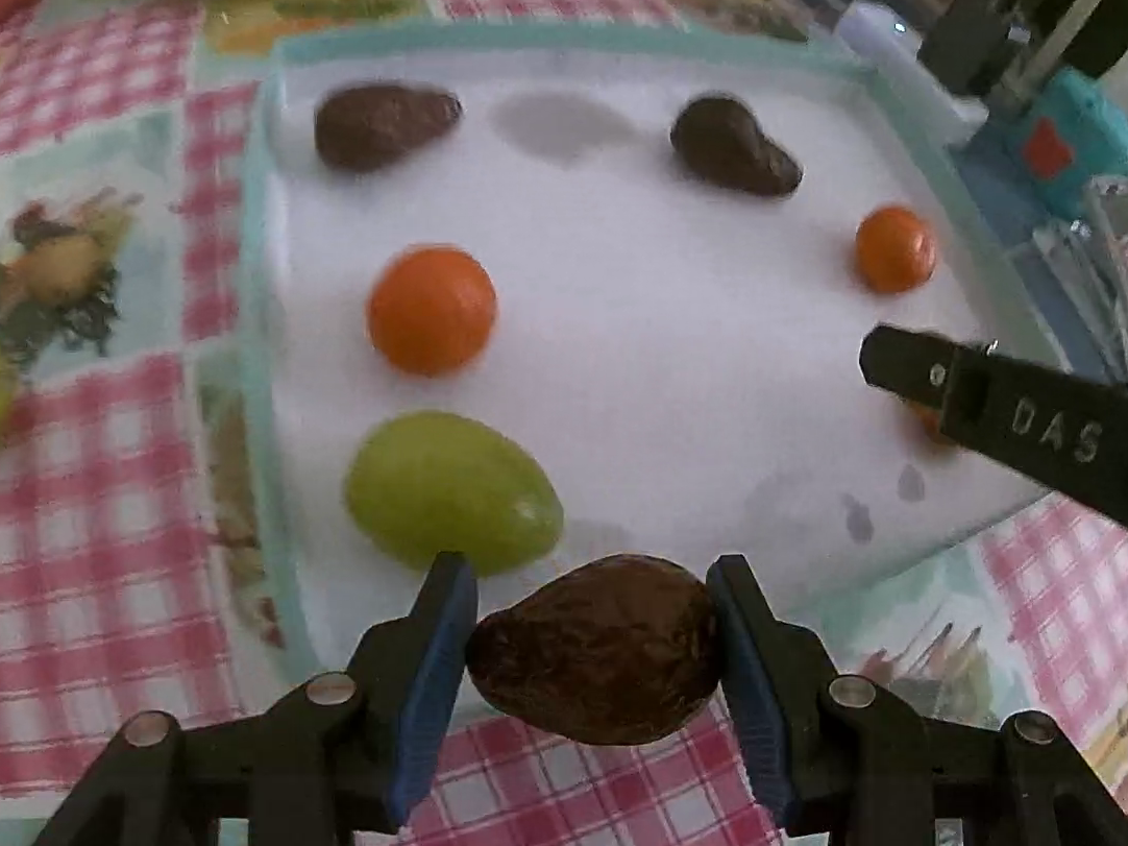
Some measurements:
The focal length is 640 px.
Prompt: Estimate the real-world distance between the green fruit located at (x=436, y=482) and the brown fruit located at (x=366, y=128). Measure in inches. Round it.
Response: About 5 inches, straight-line.

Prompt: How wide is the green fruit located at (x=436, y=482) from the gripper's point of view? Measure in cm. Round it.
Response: My estimate is 5 centimeters.

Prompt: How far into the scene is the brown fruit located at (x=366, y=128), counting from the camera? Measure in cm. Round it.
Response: About 19 centimeters from the camera.

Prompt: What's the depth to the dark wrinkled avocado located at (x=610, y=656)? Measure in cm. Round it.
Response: Maybe 10 centimeters.

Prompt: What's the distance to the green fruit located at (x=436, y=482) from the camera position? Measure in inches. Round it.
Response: About 5 inches from the camera.

